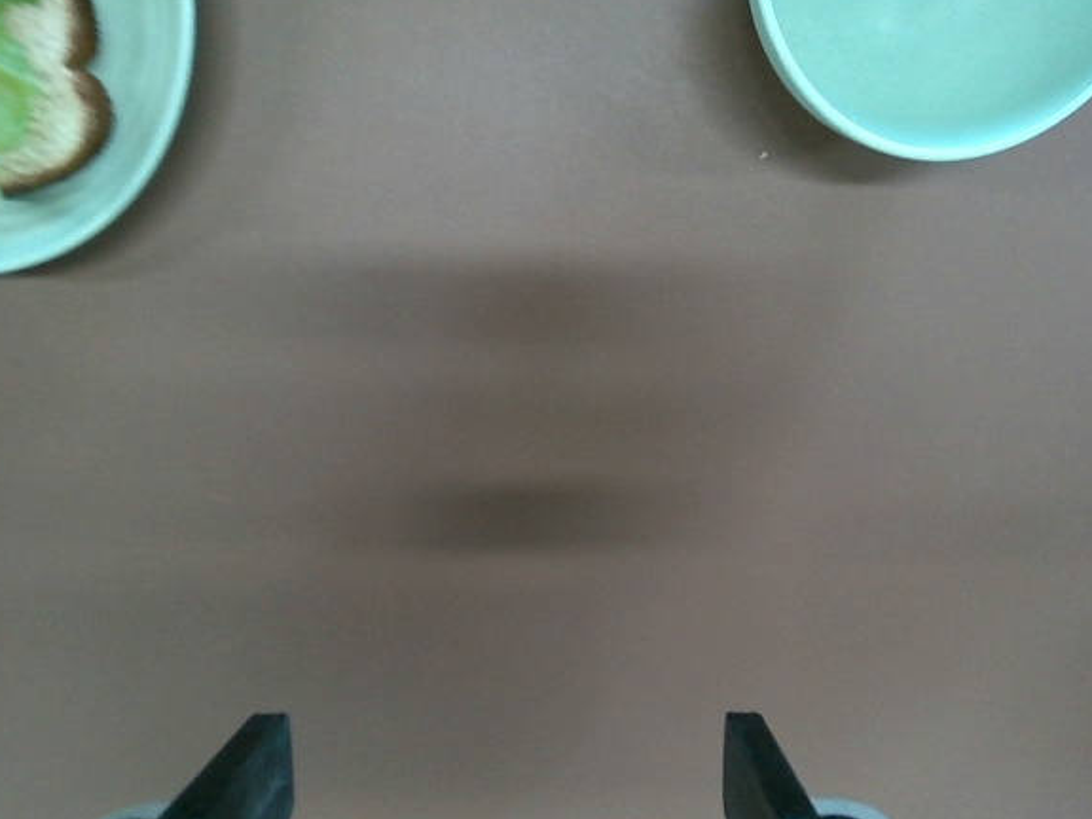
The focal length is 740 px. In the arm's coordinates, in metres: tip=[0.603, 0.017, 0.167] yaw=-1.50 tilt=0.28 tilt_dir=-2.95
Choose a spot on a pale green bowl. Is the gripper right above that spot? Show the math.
Pale green bowl: pixel (918, 72)
Spot straight below the gripper: (517, 456)
Offset right in the image ≈ 0.153 m
Offset up in the image ≈ 0.148 m
Image right, in the arm's axes = (cos(yaw), sin(yaw)) = (cos(-1.50), sin(-1.50)) = (0.071, -0.997)
Image up, in the arm's axes = (-sin(yaw), cos(yaw)) = (0.997, 0.071)
Move = offset right · image right + offset up · image up = 0.153 · (0.071, -0.997) + 0.148 · (0.997, 0.071) = (0.158, -0.142) m
New position = tip + move = (0.603, 0.017) + (0.158, -0.142) = (0.761, -0.125) m
Distance to move = √(0.158² + (-0.142)²) = 0.212 m
Lined up (within 0.02 m)? 0.212 ≥ 0.02, so no
